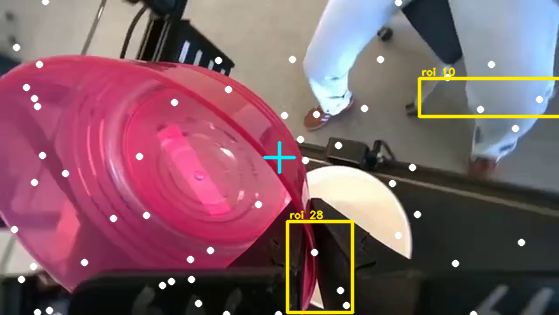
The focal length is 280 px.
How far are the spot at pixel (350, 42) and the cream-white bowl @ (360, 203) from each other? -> About 22.2 in.
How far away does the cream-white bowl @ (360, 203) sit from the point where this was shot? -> About 12.4 in.
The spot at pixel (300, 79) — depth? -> About 48.5 in.
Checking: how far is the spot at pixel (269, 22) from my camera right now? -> About 54.1 in.
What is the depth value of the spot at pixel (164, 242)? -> About 5.7 in.
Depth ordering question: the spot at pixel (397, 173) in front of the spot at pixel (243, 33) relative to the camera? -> Yes.
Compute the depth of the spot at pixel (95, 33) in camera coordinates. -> About 75.3 in.
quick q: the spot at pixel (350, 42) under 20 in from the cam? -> No.
